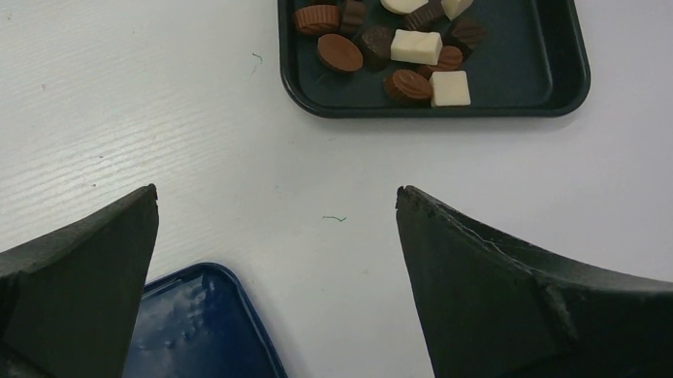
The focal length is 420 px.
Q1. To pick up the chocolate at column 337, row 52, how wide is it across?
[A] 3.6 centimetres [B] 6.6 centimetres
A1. A

